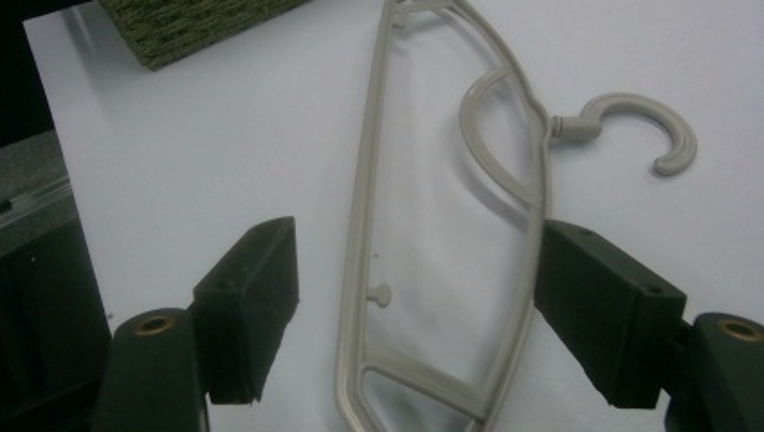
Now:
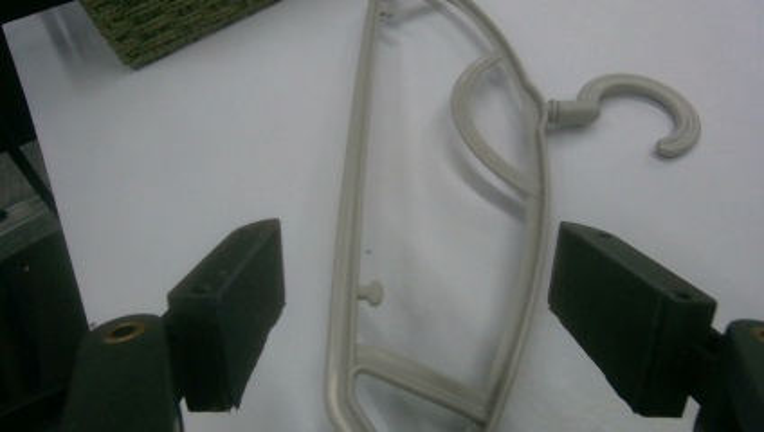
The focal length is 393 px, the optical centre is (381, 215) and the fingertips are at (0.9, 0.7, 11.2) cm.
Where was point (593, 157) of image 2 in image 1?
[594, 172]
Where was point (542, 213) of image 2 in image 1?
[542, 224]
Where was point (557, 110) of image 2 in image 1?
[561, 126]
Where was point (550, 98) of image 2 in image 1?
[554, 114]
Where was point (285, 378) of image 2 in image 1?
[296, 374]
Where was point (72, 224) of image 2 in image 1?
[90, 216]
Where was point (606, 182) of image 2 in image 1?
[605, 197]
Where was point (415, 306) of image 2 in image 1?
[420, 309]
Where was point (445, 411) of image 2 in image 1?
[447, 408]
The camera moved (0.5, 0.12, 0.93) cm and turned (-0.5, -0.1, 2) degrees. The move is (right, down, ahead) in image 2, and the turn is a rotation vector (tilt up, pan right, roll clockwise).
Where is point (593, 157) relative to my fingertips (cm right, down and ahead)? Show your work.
Match in image 1: (594, 172)
Lens distortion: small
With the camera's turn undone = (594, 172) rotated by (0.5, 0.1, -2) degrees = (593, 161)
Disparity in y = 161 − 157 = 4 px, too small to triangulate
Depth by eye ≈ 21.0 cm
Right of the camera = (x − centre x) × depth ÷ focal length = (593 − 381) × 21.0 ÷ 393 = 11.3 cm
Down from the camera = (y − centre y) × depth ÷ focal length = (157 − 215) × 21.0 ÷ 393 = -3.1 cm
Offset = (right, down, depth) − fingertips = (11.3, -3.1, 21.0) − (0.9, 0.7, 11.2) = (10.4, -3.8, 9.8) cm
If I closed now, would that point be between the fingertips? no
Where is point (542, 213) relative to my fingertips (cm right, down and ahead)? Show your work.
Match in image 1: (542, 224)
Lens distortion: small
With the camera's turn undone = (542, 224) rotated by (0.5, 0.1, -2) degrees = (543, 215)
Disparity in y = 215 − 213 = 2 px, too small to triangulate
Depth by eye ≈ 19.0 cm
Right of the camera = (x − centre x) × depth ÷ focal length = (542 − 381) × 19.0 ÷ 393 = 7.8 cm
Down from the camera = (y − centre y) × depth ÷ focal length = (213 − 215) × 19.0 ÷ 393 = -0.1 cm
Offset = (right, down, depth) − fingertips = (7.8, -0.1, 19.0) − (0.9, 0.7, 11.2) = (6.9, -0.8, 7.8) cm
If I closed now, would that point be between the fingertips? no
